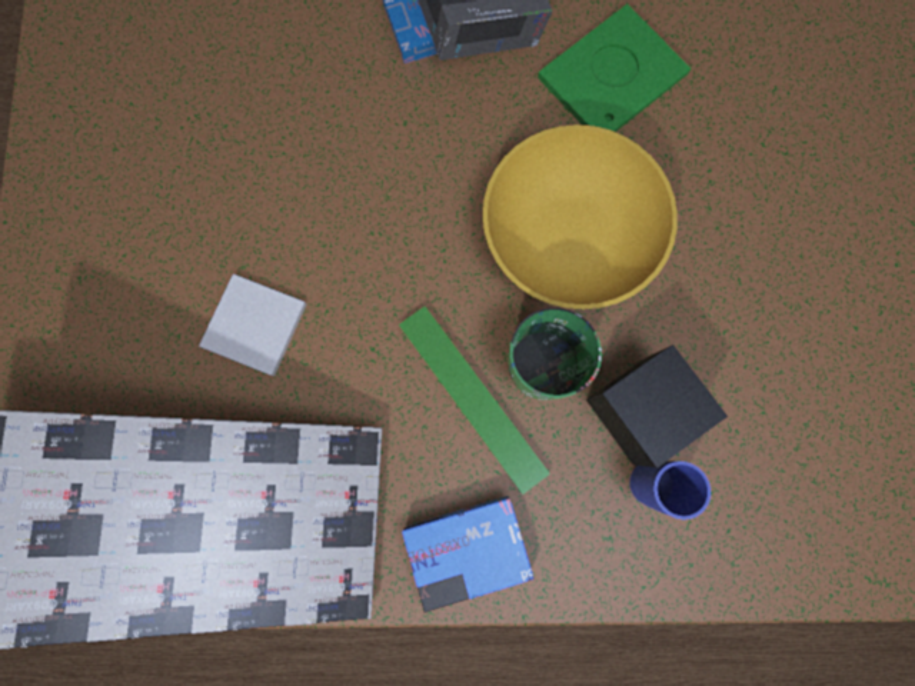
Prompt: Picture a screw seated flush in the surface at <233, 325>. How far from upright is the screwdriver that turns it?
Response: Approximately 0 degrees.

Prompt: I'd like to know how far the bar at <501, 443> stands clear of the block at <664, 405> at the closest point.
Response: Approximately 5.1 centimeters.

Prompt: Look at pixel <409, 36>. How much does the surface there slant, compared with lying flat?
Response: Approximately 0 degrees.

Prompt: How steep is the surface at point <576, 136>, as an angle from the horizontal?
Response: Approximately 69 degrees.

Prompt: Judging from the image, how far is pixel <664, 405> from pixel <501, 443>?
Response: Approximately 11.0 centimeters.

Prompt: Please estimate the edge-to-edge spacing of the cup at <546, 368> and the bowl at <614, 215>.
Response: Approximately 0.8 centimeters.

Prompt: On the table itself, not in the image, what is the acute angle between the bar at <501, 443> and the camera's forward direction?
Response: Approximately 31 degrees.

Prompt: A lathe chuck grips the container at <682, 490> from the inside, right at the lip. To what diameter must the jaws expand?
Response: Approximately 3.0 centimeters.

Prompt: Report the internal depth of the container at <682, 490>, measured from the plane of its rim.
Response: Approximately 5.6 centimeters.

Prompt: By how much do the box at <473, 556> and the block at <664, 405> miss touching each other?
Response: Approximately 8.3 centimeters.

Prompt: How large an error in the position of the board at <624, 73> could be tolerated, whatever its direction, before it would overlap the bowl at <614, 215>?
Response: Approximately 2.3 centimeters.

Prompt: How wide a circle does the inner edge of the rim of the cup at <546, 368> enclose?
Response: Approximately 5.3 centimeters.

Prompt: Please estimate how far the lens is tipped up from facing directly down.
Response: Approximately 10 degrees.

